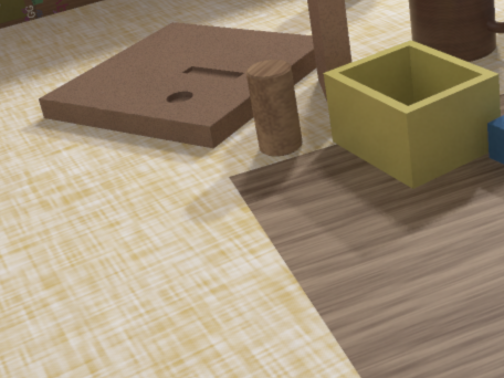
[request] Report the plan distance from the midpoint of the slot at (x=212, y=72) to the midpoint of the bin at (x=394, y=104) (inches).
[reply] 8
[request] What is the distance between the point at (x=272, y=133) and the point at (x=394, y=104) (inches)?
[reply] 4
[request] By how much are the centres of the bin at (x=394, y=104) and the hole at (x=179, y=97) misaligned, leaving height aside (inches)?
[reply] 8
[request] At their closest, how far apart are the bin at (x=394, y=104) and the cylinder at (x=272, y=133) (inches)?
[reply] 1
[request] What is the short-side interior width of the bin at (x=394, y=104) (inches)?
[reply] 3
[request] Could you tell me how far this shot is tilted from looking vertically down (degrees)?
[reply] 60
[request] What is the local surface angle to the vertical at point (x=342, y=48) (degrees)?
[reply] 0
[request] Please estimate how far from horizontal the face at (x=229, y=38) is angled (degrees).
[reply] 0
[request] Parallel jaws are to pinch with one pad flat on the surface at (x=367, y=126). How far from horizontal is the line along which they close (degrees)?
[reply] 0
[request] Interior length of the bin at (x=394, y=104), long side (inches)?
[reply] 3
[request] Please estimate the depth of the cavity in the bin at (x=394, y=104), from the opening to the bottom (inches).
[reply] 2
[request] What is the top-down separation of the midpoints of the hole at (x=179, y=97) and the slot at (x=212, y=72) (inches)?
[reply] 2
